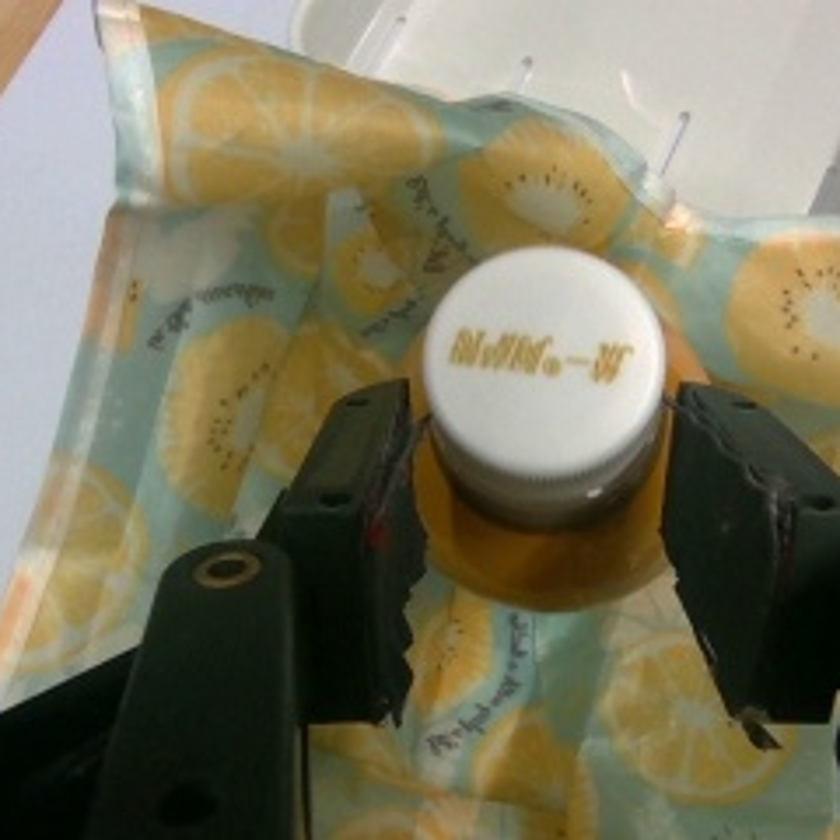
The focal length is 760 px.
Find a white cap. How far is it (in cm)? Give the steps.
Position in the image: (537, 383)
Edges: (425, 386), (663, 386)
Size in pixels = 663 − 425 = 238 px
Physical size ≈ 2.4 cm
Depth = focal length × physical size ÷ size in pixels = 760 × 2.4 ÷ 238 = 7.7 cm
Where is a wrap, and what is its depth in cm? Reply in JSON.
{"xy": [257, 159], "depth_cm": 14.2}
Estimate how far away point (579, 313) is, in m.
0.078
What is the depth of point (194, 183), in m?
0.142
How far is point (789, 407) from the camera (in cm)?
18.7
